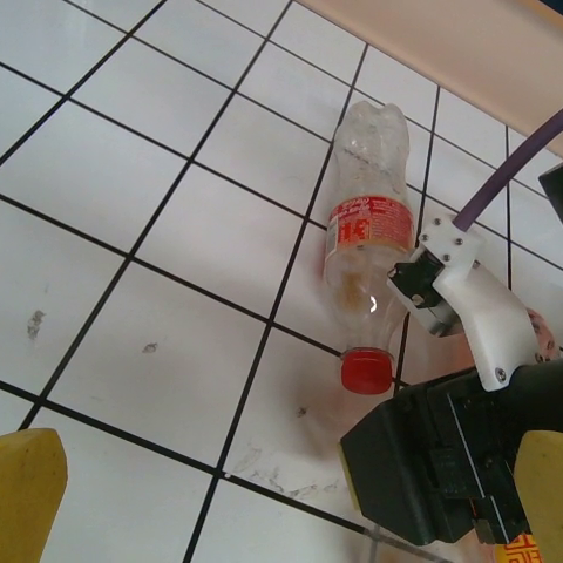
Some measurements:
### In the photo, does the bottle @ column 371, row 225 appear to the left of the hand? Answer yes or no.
No

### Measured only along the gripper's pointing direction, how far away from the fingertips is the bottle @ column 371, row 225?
0.221 metres

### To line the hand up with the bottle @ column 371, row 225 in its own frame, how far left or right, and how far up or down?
Right by 0.054 metres; down by 0.029 metres

